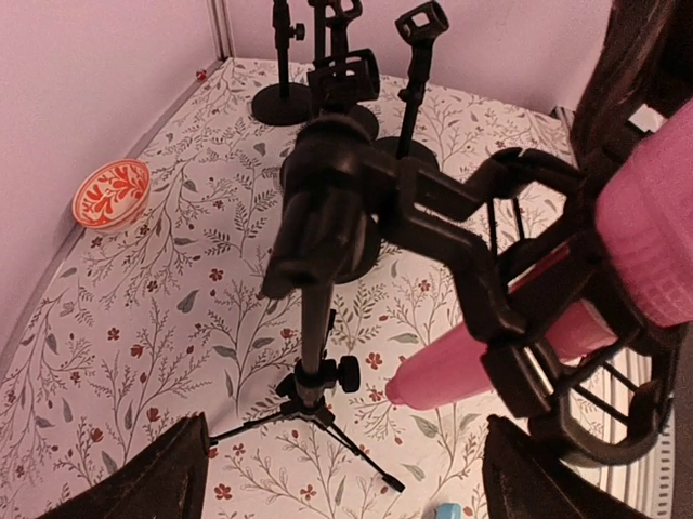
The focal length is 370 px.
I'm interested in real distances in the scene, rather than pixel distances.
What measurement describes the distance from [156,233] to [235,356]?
203 millimetres

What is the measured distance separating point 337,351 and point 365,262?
0.107 metres

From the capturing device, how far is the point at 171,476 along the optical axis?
7.0 centimetres

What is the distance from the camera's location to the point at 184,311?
37.9 centimetres

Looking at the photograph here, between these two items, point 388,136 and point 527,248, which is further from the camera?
point 388,136

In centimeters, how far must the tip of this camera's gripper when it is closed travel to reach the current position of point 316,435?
25.3

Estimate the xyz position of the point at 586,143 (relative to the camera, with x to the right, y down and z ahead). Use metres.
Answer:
(0.062, -0.028, 0.077)

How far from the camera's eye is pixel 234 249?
426 millimetres

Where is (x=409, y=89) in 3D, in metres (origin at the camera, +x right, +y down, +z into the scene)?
(0.075, -0.186, 0.382)

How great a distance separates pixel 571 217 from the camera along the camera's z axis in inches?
3.21

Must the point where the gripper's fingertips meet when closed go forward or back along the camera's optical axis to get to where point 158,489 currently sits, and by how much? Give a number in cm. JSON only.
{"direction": "back", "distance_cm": 3.0}

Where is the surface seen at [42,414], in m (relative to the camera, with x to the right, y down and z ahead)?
(-0.342, 0.182, 0.296)

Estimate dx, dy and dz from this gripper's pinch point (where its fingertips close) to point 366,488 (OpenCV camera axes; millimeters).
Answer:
(21, 161, 196)

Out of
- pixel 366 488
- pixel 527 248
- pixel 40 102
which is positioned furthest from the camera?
pixel 40 102

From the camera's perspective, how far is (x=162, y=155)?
517 mm

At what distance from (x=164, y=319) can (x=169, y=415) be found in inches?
4.25

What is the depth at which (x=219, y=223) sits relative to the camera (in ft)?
1.464

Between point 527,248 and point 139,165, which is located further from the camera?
point 139,165

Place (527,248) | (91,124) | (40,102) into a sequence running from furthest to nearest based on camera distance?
1. (91,124)
2. (40,102)
3. (527,248)

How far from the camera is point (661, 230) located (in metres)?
0.054

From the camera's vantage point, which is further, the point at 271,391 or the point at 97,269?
the point at 97,269

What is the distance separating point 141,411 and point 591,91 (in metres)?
0.413

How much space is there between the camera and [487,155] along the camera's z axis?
537mm

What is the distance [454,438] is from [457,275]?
0.305 metres

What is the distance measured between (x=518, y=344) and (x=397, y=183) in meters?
0.041

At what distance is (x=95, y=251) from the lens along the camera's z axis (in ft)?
1.368

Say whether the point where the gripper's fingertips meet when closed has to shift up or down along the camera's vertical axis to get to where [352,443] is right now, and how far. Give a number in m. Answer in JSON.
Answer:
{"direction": "down", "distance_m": 0.122}
